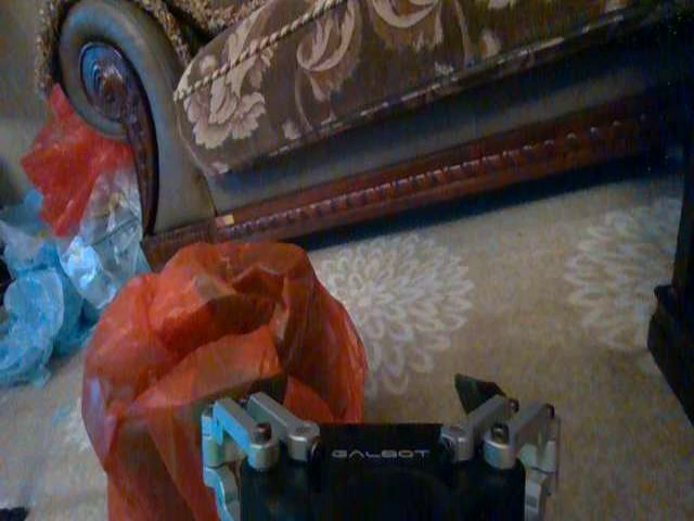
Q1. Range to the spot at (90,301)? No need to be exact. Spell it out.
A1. one hundred two centimetres

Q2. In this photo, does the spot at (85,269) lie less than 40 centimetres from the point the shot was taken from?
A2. no

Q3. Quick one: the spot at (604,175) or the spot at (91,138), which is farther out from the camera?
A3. the spot at (91,138)

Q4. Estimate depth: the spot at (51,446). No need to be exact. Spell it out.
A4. seventy-four centimetres

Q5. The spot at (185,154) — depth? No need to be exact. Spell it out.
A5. eighty-nine centimetres

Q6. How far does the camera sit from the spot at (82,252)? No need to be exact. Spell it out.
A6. one hundred centimetres

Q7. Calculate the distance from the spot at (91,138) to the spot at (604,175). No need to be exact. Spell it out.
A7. one hundred thirty-nine centimetres

